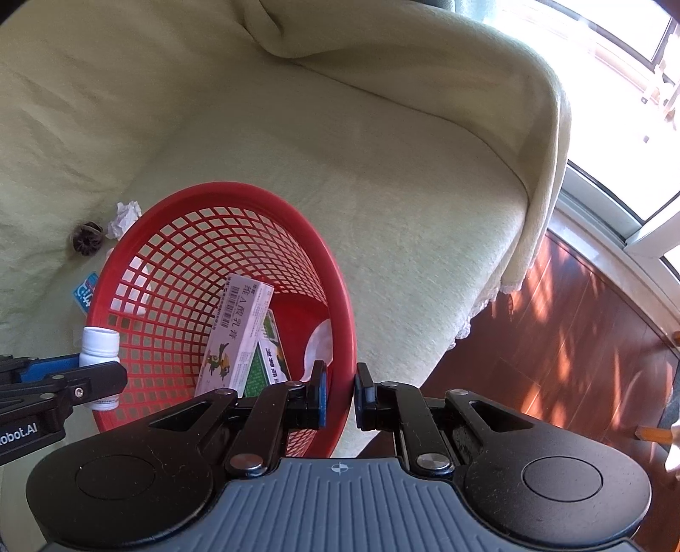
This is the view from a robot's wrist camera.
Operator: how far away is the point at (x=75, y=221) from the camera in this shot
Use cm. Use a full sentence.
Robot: Measured from the camera, the point at (x=75, y=221) is 38.9 cm away.
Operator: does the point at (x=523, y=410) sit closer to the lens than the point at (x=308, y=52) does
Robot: no
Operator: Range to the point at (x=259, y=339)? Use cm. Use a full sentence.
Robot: The point at (x=259, y=339) is at a depth of 28.4 cm.
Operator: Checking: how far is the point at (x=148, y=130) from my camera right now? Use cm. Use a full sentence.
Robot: The point at (x=148, y=130) has a depth from the camera of 43.3 cm.
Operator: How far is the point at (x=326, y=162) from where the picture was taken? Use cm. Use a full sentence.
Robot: Seen from the camera, the point at (x=326, y=162) lies at a depth of 41.5 cm.
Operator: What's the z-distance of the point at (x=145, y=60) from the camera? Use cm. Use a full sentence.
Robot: The distance from the camera to the point at (x=145, y=60) comes out to 33.5 cm.
